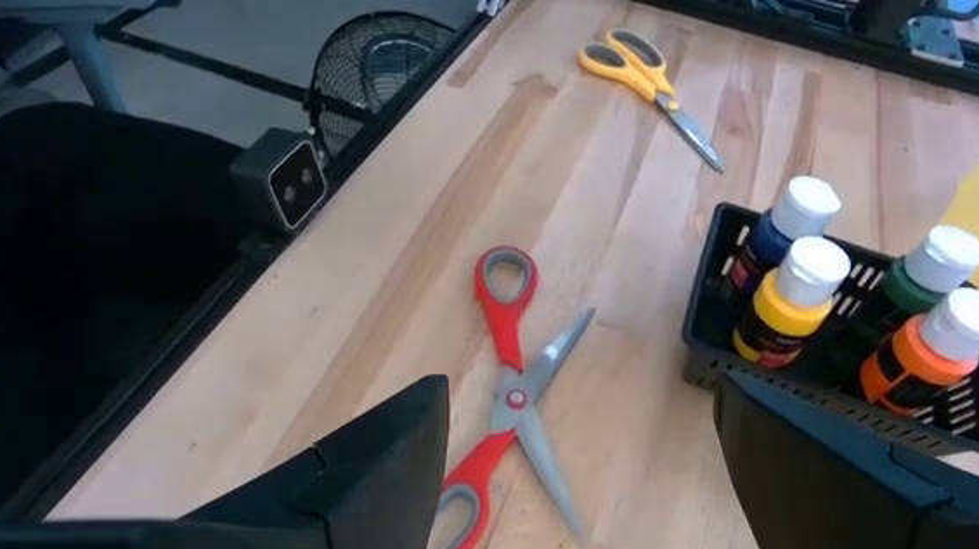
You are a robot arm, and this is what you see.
### Working up from the photo's lower edge, would the yellow paint bottle seen at (785, 314) be met sooner than the blue paint bottle seen at (810, 205)?
Yes

### If the red scissors and the orange paint bottle seen at (924, 357) were both pushed leftward across the camera's view, which of the red scissors or the orange paint bottle seen at (924, 357) would be in the lead?
The red scissors

### If the yellow paint bottle seen at (785, 314) were pushed directly away from the centre of the photo, which way would it move in the image, right or left?
Right

### After turning this image a quarter turn clockwise, is the red scissors below or above the orange paint bottle seen at (924, 357)?
Above

### Because of the yellow paint bottle seen at (785, 314), which side of the frame is the safe lane, left or right?
Left

